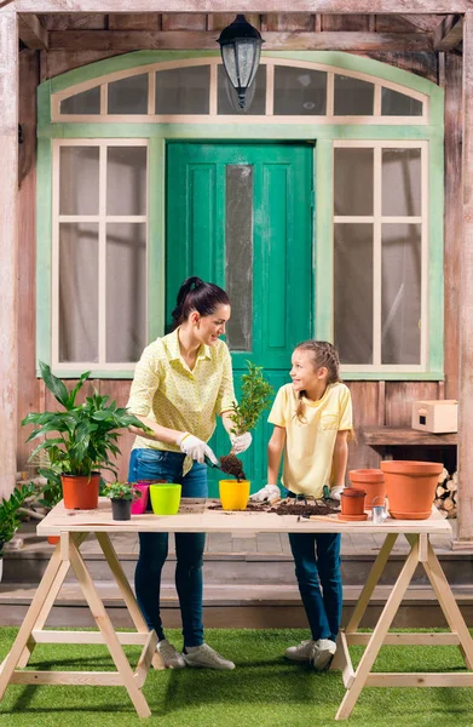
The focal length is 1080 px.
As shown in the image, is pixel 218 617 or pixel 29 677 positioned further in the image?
pixel 218 617

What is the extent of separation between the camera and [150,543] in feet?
15.7

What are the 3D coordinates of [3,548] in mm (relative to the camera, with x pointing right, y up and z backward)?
(-1243, -982, -5730)

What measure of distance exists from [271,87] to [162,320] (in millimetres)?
1694

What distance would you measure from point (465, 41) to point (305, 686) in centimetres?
346

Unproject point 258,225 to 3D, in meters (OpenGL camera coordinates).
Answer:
(0.15, 0.92, -7.19)

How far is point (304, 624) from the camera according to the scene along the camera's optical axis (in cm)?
546

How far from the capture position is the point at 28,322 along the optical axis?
7227mm

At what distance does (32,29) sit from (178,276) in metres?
1.80

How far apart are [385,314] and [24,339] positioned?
7.96 feet

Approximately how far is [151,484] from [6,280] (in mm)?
1849

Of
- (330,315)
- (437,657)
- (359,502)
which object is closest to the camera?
(359,502)

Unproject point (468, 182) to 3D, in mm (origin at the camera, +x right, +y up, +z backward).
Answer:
(1236, 963, -5730)

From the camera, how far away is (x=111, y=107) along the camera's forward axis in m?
7.13

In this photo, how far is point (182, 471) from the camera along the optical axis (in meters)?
4.80

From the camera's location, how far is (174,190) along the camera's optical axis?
7.15m

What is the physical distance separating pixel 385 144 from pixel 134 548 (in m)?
3.14

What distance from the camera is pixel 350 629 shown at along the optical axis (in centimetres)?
486

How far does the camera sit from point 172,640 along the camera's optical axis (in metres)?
5.29

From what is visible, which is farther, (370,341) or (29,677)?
(370,341)

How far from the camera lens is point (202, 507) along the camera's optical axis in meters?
4.54

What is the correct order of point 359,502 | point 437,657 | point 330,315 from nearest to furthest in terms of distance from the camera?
point 359,502 < point 437,657 < point 330,315

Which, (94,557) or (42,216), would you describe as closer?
(94,557)
